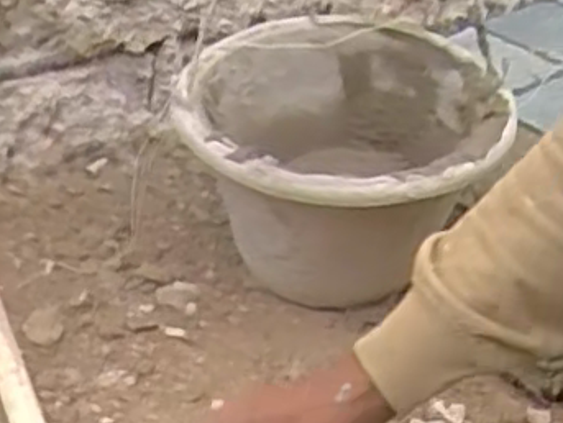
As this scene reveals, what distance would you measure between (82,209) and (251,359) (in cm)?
25.7

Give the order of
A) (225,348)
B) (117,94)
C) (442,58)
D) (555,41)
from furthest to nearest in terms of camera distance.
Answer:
(555,41), (117,94), (442,58), (225,348)

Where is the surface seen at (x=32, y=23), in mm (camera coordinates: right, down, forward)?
(-224, -168, 864)

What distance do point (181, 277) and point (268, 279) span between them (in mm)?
81

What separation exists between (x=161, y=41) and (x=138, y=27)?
0.100ft

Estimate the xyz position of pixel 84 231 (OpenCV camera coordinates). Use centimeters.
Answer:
(-18.1, 1.9, 87.0)

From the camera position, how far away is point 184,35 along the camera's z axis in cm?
97.4

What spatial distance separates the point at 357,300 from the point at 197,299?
13.4cm

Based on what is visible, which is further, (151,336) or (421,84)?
(421,84)

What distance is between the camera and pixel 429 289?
480 mm

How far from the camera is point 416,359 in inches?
18.98

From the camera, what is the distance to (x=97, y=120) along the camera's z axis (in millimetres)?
928

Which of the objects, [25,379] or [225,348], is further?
[225,348]

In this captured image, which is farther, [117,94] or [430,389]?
[117,94]

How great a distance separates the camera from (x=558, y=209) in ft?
1.49

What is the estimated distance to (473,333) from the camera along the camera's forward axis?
469 millimetres

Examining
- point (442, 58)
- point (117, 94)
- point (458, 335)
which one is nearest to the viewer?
point (458, 335)

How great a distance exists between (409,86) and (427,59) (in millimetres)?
30

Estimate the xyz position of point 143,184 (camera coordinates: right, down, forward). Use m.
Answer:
(-0.137, -0.026, 0.942)

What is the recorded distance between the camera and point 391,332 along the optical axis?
487 mm

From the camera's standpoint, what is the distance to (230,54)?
84.4 cm

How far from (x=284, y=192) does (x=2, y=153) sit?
0.33m

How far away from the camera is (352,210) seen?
67.7 cm
